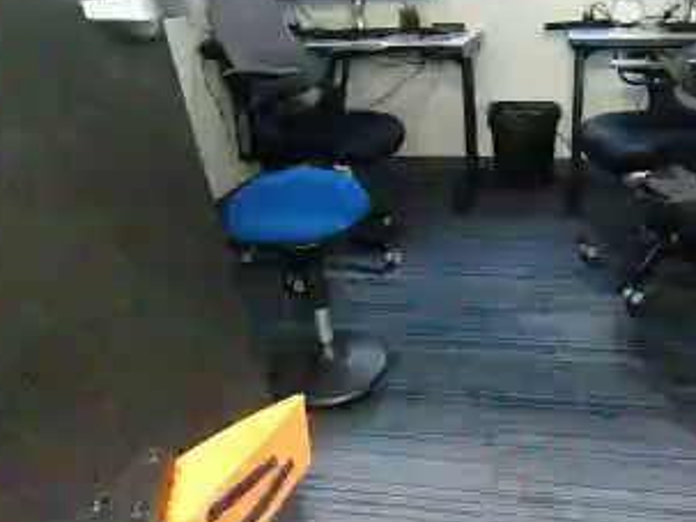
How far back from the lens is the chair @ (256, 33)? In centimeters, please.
210.0
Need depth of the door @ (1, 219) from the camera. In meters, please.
0.373
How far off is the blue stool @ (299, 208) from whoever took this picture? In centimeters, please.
129.7
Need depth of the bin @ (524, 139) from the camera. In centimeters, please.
265.9
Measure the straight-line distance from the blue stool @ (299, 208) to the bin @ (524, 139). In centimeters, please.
174.5
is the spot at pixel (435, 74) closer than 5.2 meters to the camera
yes
